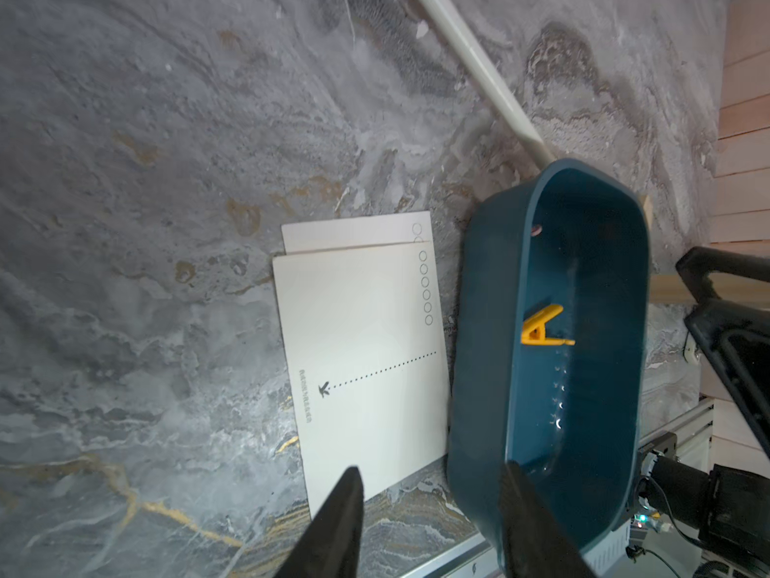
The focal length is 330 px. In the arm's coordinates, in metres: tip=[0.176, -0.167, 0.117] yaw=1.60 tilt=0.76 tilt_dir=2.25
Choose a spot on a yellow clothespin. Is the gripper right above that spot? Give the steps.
Yellow clothespin: pixel (537, 328)
Where the gripper would land: (316, 384)
Offset right in the picture: about 0.175 m
Offset up in the picture: about 0.014 m
Picture right, in the arm's axes = (cos(yaw), sin(yaw)) = (cos(1.60), sin(1.60)) = (-0.029, 1.000)
Picture up, in the arm's axes = (-sin(yaw), cos(yaw)) = (-1.000, -0.029)
Move = offset right * picture right + offset up * picture up = 0.175 * (-0.029, 1.000) + 0.014 * (-1.000, -0.029) = (-0.019, 0.175) m
Goal = tip + move = (0.176, -0.167) + (-0.019, 0.175) = (0.157, 0.008) m
Length of the move = sqrt((-0.019)^2 + 0.175^2) = 0.176 m
Lined up (within 0.02 m)? 0.176 >= 0.02, so no
